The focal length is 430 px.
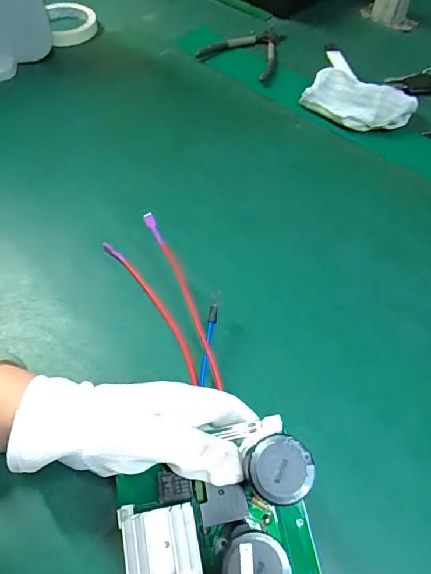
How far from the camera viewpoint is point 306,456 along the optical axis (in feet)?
0.734

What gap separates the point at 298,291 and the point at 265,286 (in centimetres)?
3.0

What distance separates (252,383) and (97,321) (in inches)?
5.58

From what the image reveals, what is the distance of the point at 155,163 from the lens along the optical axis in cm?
48.0

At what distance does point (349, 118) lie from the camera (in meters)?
0.512

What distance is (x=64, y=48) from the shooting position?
1.973ft

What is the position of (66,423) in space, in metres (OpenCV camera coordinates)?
(-0.087, 0.080, 0.251)

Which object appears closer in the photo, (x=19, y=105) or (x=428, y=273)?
(x=428, y=273)

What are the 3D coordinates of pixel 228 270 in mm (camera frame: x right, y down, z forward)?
(12, -16, 401)

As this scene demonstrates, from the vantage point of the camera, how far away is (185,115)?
521mm

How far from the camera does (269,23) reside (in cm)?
66.1

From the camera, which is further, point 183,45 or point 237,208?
point 183,45

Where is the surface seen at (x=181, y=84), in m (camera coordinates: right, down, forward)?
(-0.045, -0.266, 0.563)

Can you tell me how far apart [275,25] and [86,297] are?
0.533 m

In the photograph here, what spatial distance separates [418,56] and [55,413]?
2.327 ft

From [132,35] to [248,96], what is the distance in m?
0.224

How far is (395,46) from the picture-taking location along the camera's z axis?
66.2cm

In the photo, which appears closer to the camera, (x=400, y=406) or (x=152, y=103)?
(x=400, y=406)

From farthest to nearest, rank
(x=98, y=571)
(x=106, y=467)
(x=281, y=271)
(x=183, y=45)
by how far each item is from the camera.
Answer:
(x=183, y=45) → (x=281, y=271) → (x=98, y=571) → (x=106, y=467)

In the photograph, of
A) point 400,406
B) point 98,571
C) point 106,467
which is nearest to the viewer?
point 106,467

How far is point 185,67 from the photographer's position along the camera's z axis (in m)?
0.579

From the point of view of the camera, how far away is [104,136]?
1.701 ft

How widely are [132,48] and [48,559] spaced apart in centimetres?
62.0
